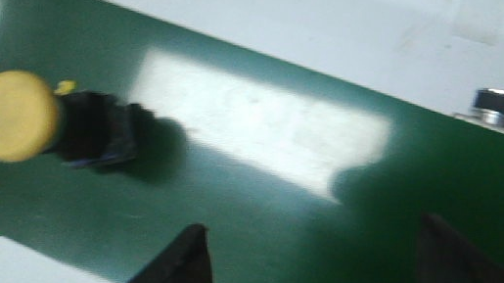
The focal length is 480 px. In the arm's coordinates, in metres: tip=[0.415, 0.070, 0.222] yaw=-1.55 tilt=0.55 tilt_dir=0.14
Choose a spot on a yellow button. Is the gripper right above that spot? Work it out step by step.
Yellow button: pixel (27, 105)
Spot straight below the gripper: (338, 236)
Gap right in the picture ≈ -0.112 m
Gap up in the picture ≈ 0.053 m
Picture right, in the arm's axes = (cos(yaw), sin(yaw)) = (cos(-1.55), sin(-1.55)) = (0.021, -1.000)
Picture up, in the arm's axes = (-sin(yaw), cos(yaw)) = (1.000, 0.021)
Move = gap right × picture right + gap up × picture up = -0.112 × (0.021, -1.000) + 0.053 × (1.000, 0.021) = (0.051, 0.113) m
Goal = tip + move = (0.415, 0.070) + (0.051, 0.113) = (0.466, 0.183) m
Distance to move = √(0.051² + 0.113²) = 0.124 m
Lined up (within 0.02 m)? 0.124 ≥ 0.02, so no
